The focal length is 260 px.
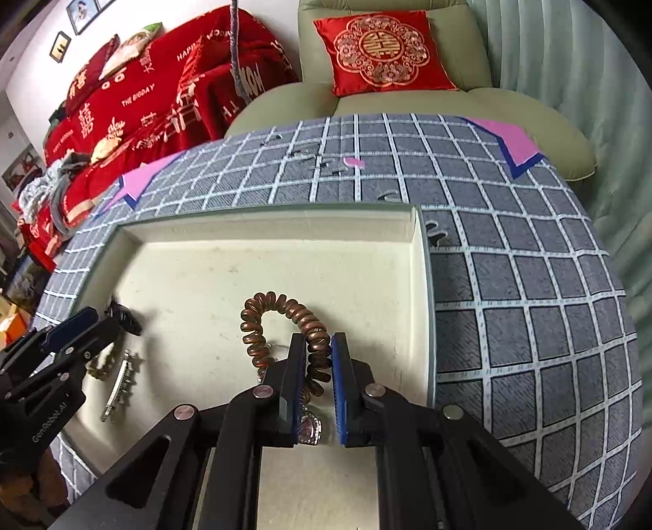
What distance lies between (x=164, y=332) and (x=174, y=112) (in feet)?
2.639

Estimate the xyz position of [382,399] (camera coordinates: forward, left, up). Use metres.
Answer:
(0.071, -0.018, -0.041)

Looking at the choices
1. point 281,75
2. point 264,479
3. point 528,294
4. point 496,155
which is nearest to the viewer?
point 264,479

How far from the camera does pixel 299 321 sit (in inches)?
5.15

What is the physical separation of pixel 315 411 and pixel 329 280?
0.265 ft

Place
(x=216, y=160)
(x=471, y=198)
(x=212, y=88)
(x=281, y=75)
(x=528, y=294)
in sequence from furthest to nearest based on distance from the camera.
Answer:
1. (x=281, y=75)
2. (x=212, y=88)
3. (x=216, y=160)
4. (x=471, y=198)
5. (x=528, y=294)

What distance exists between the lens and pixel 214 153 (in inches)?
12.71

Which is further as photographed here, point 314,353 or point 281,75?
point 281,75

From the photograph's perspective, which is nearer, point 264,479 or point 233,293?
point 264,479

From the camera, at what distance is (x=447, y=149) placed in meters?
0.241

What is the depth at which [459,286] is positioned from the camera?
0.149 metres

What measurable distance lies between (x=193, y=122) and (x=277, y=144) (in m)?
0.597

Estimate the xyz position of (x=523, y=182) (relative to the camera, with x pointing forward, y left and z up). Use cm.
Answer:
(20.0, -20.6, 8.9)

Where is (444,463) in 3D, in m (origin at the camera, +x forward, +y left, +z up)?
(0.048, -0.032, -0.052)

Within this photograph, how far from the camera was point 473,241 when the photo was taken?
0.547 feet

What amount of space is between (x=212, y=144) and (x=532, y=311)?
445 mm

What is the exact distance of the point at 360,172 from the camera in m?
0.231

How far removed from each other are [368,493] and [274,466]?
51 mm

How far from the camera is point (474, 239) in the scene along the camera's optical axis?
0.168 m

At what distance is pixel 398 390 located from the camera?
118 millimetres

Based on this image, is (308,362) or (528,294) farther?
(528,294)

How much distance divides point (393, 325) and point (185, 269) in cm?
16.5

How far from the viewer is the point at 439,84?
0.612m
